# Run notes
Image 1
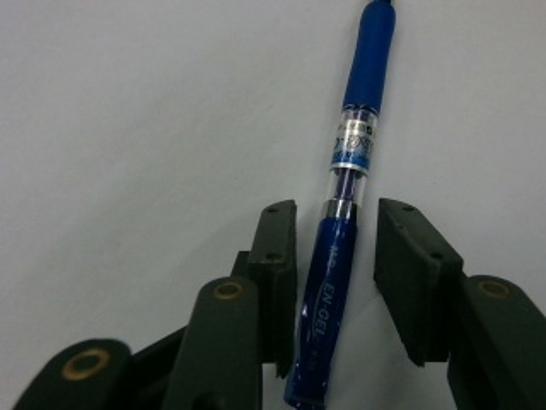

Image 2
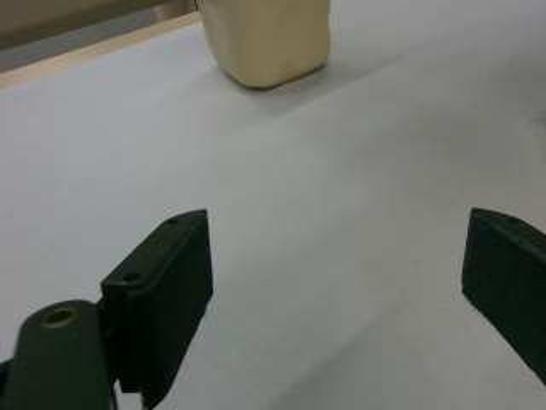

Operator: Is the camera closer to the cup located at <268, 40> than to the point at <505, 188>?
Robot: no
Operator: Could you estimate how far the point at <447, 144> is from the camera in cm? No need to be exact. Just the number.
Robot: 23
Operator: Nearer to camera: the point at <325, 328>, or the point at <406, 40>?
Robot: point at <325, 328>
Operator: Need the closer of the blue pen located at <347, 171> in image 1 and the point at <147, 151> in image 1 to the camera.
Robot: blue pen located at <347, 171> in image 1
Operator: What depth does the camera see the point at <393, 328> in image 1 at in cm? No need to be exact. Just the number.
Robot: 11
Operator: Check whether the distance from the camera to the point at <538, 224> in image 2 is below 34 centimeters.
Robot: yes
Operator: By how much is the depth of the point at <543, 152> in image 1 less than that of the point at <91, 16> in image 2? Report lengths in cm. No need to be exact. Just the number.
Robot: 130
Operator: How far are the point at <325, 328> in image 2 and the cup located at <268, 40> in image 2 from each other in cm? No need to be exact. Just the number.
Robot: 20
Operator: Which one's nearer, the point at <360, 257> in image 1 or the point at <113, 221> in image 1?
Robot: point at <360, 257> in image 1
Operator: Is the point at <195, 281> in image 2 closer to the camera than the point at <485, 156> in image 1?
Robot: yes
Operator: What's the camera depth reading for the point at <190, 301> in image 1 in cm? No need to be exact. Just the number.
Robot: 12
